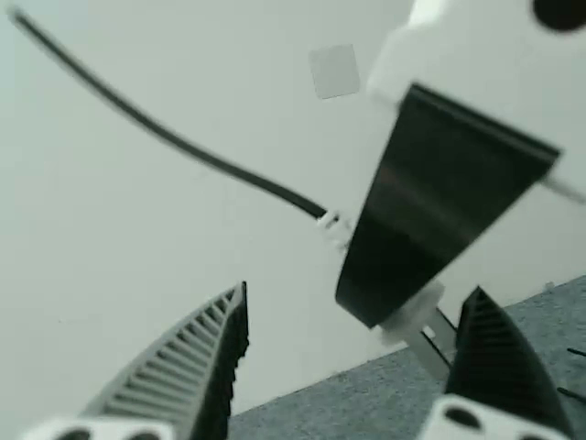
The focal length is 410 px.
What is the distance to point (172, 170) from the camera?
464mm

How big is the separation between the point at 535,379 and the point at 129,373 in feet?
0.271

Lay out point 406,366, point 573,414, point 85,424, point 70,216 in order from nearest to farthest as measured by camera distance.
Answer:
1. point 85,424
2. point 573,414
3. point 70,216
4. point 406,366

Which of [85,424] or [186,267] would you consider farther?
[186,267]

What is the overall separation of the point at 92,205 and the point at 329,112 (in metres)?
0.288

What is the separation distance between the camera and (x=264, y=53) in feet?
1.555

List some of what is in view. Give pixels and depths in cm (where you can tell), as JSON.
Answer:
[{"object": "glossy black block", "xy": [439, 211]}, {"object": "bright white wall", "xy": [138, 230], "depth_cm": 46.5}]

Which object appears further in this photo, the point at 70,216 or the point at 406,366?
the point at 406,366

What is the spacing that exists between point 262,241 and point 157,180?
13.8 cm

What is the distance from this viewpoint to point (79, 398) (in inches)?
18.48

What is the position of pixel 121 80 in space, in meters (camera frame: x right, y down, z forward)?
(-0.184, -0.152, 0.449)

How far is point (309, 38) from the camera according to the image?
1.579 ft

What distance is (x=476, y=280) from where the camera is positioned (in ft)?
1.792

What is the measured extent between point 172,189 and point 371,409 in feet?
1.052

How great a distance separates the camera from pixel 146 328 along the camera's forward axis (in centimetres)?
47.7

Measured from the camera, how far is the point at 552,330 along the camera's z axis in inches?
18.39

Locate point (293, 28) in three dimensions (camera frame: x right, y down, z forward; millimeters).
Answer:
(3, -221, 477)

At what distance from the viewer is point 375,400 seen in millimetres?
448
